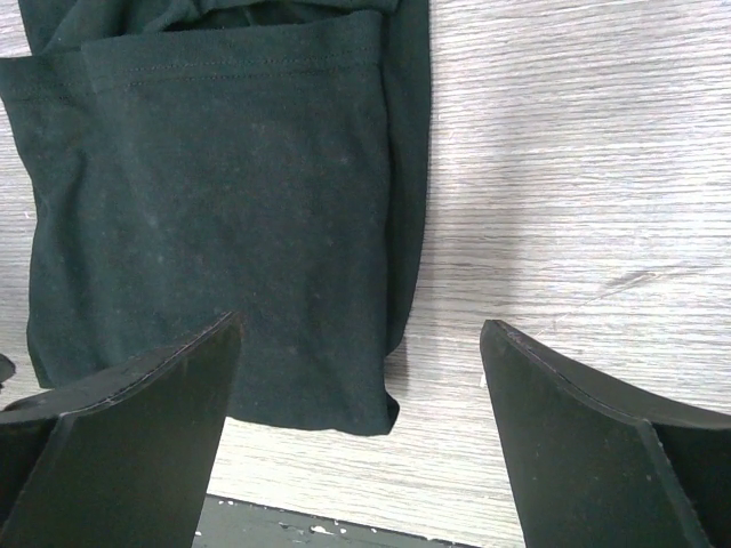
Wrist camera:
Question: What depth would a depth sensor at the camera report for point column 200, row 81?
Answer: 19.6cm

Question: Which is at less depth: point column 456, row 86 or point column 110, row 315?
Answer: point column 456, row 86

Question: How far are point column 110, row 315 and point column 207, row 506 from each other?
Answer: 13.6cm

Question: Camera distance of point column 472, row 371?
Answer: 21.4cm

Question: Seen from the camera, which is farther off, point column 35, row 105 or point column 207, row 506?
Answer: point column 207, row 506

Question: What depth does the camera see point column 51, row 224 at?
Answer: 23.3cm

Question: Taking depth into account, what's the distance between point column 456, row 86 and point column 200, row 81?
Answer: 11.2cm

